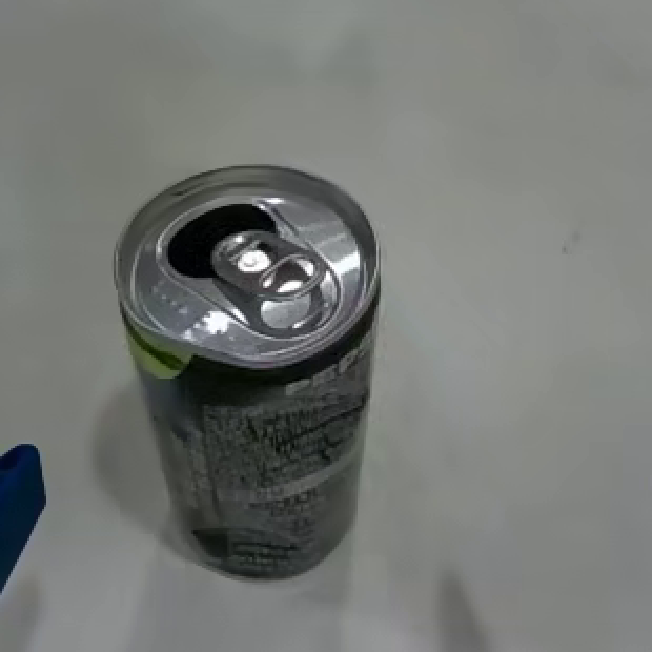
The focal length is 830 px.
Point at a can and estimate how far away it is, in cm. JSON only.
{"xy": [249, 331], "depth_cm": 15.2}
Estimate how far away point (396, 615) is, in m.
0.214
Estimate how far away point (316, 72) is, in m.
0.375
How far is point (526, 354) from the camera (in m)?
0.273
